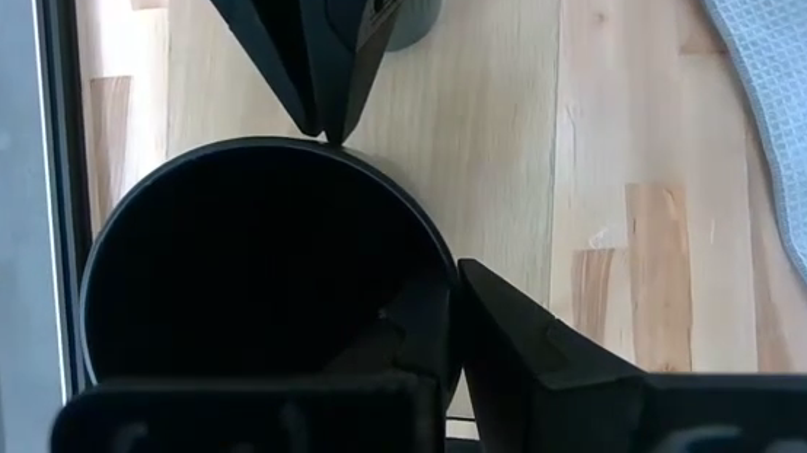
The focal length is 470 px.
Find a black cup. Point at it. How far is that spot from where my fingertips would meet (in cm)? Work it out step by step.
Where the fingertips would meet: at (452, 277), depth ≈ 11.0 cm
Black cup: at (264, 243), depth ≈ 14.9 cm
Forward = object depth - fingertip depth = 14.9 - 11.0 = 3.9 cm
Right of the fingertips ≈ -5.6 cm
Down from the fingertips ≈ -0.4 cm
Distance = sqrt(forward^2 + right^2 + down^2) = sqrt(3.9^2 + (-5.6)^2 + (-0.4)^2) = 6.8 cm
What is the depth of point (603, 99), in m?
0.356
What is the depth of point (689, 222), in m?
0.351
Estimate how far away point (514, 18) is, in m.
0.221
